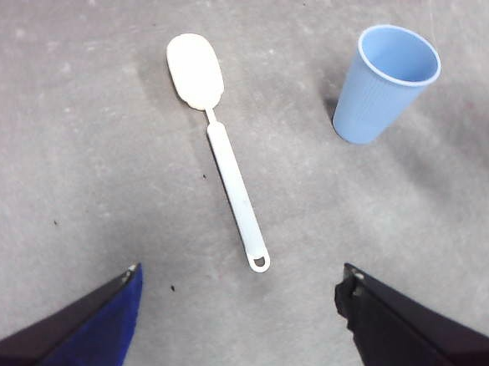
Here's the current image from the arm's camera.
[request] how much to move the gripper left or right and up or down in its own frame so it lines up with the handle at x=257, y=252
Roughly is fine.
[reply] 1 inch right / 4 inches down.
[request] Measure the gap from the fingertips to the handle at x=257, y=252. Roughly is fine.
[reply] 9 inches.
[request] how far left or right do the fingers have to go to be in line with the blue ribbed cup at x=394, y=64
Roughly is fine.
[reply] 6 inches right.
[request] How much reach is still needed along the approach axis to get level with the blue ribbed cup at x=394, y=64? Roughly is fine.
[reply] 12 inches.
